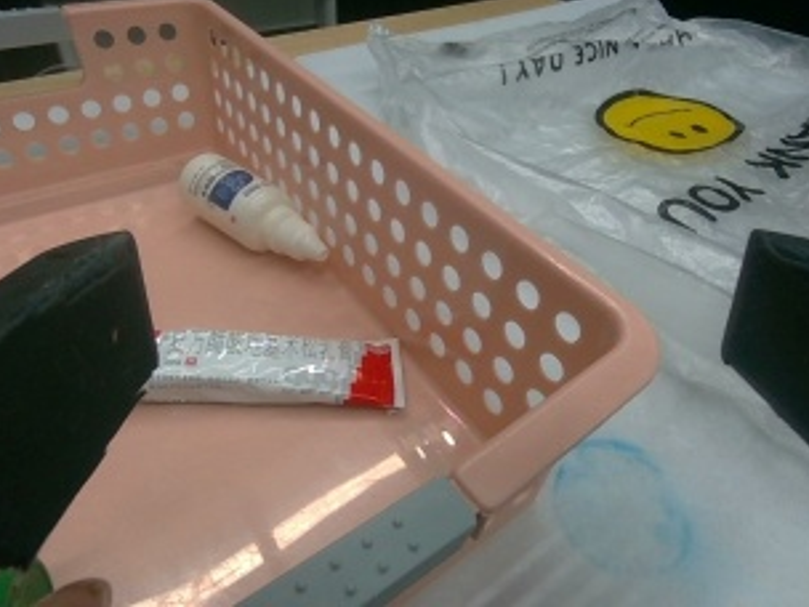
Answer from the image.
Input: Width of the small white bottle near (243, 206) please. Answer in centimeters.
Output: 2.9 cm
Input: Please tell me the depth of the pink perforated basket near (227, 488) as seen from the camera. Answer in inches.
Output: 7.2 in
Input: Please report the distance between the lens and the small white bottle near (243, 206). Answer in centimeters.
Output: 25.3 cm
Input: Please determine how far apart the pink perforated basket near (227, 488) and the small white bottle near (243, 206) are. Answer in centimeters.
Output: 12.3 cm
